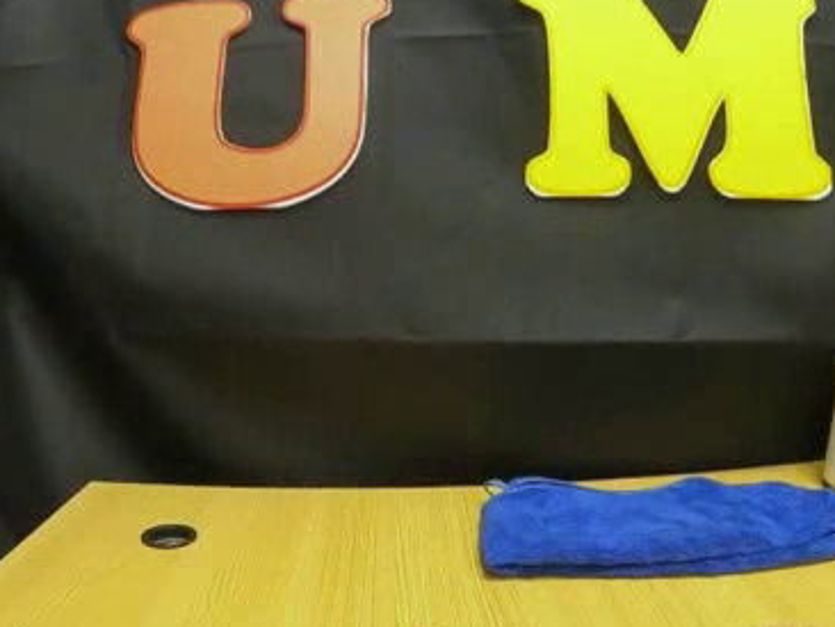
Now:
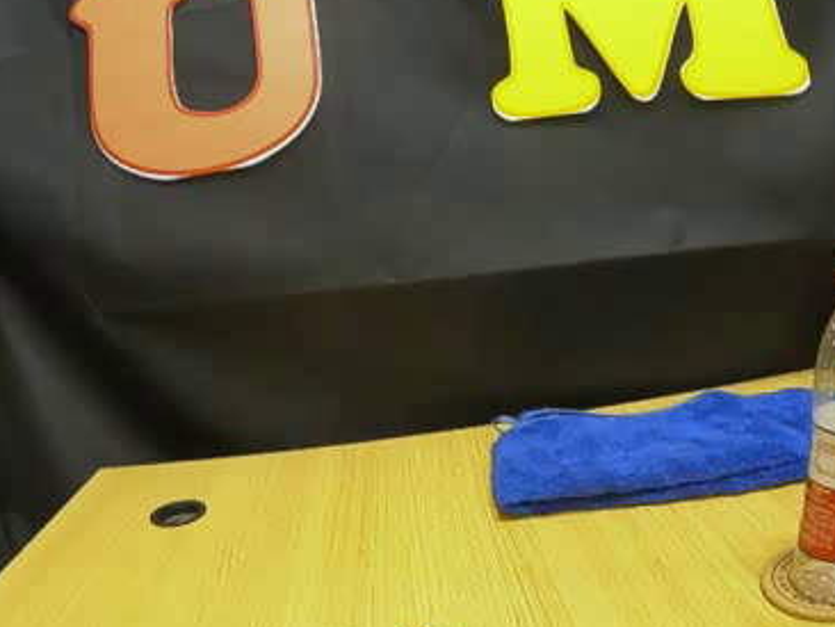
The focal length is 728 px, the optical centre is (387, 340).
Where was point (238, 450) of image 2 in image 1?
[232, 482]
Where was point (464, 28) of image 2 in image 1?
[508, 98]
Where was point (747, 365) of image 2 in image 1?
[733, 457]
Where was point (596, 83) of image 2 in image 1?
[627, 168]
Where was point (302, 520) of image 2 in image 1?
[292, 558]
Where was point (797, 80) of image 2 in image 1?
[819, 186]
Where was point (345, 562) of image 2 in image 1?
[332, 603]
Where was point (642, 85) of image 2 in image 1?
[670, 175]
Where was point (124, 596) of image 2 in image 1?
[113, 608]
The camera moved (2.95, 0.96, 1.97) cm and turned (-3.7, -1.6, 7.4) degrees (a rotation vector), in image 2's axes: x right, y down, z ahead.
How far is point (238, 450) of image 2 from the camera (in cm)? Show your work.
Match in image 1: (232, 482)
Lens distortion: too large to triangulate
Depth by eye: about 78.3 cm
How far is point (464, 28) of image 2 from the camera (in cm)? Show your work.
Match in image 1: (508, 98)
Lens distortion: too large to triangulate
Depth by eye: about 67.9 cm
